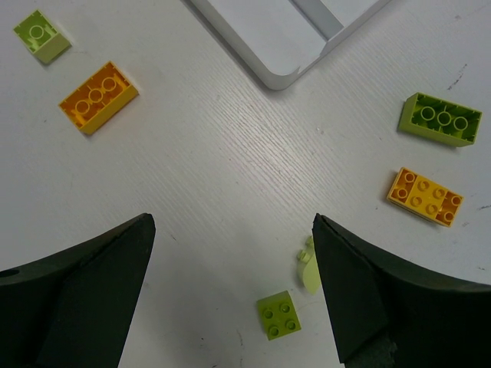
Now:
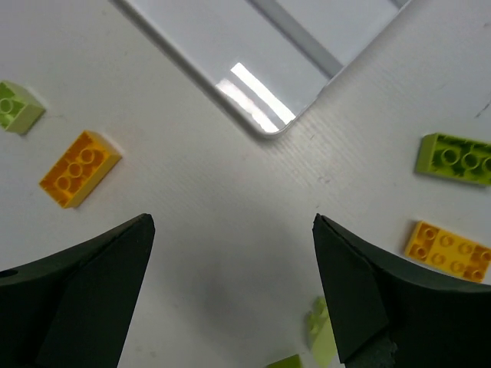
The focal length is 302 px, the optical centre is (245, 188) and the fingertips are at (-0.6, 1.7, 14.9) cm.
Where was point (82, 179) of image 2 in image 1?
[100, 106]
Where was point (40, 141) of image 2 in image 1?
[61, 73]
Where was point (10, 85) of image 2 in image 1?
[43, 15]
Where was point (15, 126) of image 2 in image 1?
[42, 53]
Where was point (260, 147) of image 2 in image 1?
[266, 96]
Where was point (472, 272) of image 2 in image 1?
[443, 214]
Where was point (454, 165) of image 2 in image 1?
[430, 121]
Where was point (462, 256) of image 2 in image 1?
[436, 200]
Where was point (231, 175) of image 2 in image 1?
[237, 119]
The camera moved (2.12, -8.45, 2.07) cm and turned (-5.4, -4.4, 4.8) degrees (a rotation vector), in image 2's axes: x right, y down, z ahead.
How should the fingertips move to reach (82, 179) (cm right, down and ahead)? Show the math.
Same point in image 1: (100, 106)
Lens distortion: small
Without the rotation = (100, 106) rotated by (5.4, 4.4, -4.8) degrees = (117, 90)
Shift in y = 90 - 179 = -89 px
Pixels from centre = 90 - 188 = -98 px
Depth = (focal length * move down - pixels from centre * move ahead) / shift = (302 * (-8.45) - (-98) * 2.07) / (-89) = (-2551.9 - (-202.86)) / (-89) = -2349.04 / (-89) = 26.4 cm
Right of the camera ~ -14.4 cm
Down from the camera ~ -0.8 cm
Offset = (right, down, depth) - fingertips = (-14.4, -0.8, 26.4) - (-0.6, 1.7, 14.9) = (-13.8, -2.5, 11.5) cm
If I closed now, would that point be between the fingertips? no
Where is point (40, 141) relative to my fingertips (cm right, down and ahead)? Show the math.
Same point in image 1: (61, 73)
Lens distortion: small
Without the rotation = (61, 73) rotated by (5.4, 4.4, -4.8) degrees = (75, 60)
Shift in y = 60 - 141 = -81 px
Pixels from centre = 60 - 188 = -128 px
Depth = (focal length * move down - pixels from centre * move ahead) / shift = (302 * (-8.45) - (-128) * 2.07) / (-81) = (-2551.9 - (-264.96)) / (-81) = -2286.94 / (-81) = 28.2 cm
Right of the camera ~ -19.5 cm
Down from the camera ~ -4.5 cm
Offset = (right, down, depth) - fingertips = (-19.5, -4.5, 28.2) - (-0.6, 1.7, 14.9) = (-18.9, -6.2, 13.3) cm
If I closed now, would that point be between the fingertips? no
